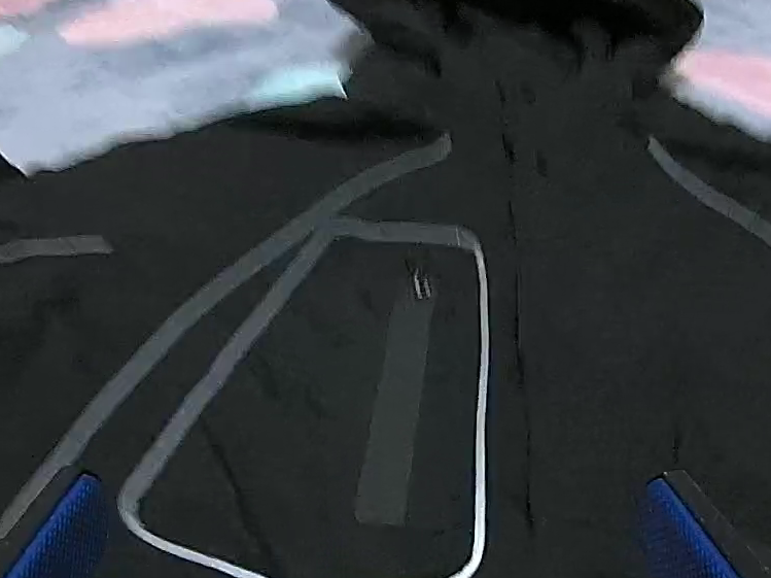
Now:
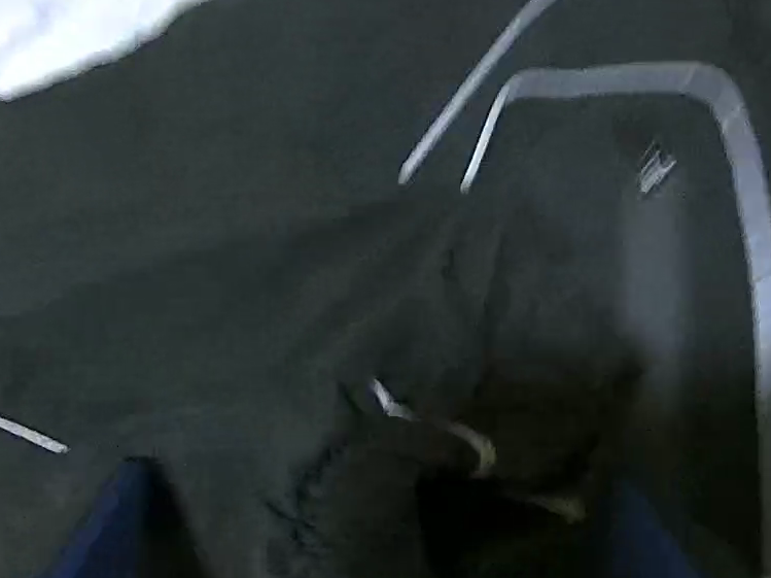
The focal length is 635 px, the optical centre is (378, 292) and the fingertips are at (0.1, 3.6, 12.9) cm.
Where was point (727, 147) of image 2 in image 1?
[480, 282]
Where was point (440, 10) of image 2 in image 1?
[294, 176]
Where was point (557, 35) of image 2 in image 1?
[372, 201]
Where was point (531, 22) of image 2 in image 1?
[362, 195]
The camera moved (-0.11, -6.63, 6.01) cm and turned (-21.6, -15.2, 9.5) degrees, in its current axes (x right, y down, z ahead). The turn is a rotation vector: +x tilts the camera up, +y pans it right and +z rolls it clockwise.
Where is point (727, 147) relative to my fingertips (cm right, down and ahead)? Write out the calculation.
In image 1: (480, 282)
Lens distortion: too large to triangulate
Depth by eye ≈ 15.0 cm
Right of the camera ≈ 9.4 cm
Down from the camera ≈ -3.9 cm
From the fingertips = (right, down, depth) - fingertips = (9.4, -3.9, 15.0) - (0.1, 3.6, 12.9) = (9.3, -7.5, 2.1) cm
If I closed now, would that point be between the fingertips? no
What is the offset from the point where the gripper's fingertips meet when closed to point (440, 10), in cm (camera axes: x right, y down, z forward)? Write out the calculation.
In image 1: (294, 176)
Lens distortion: too large to triangulate
Depth by eye ≈ 20.6 cm
Right of the camera ≈ 2.1 cm
Down from the camera ≈ -9.8 cm
From the fingertips = (right, down, depth) - fingertips = (2.1, -9.8, 20.6) - (0.1, 3.6, 12.9) = (2.0, -13.4, 7.7) cm
If I closed now, would that point be between the fingertips? no
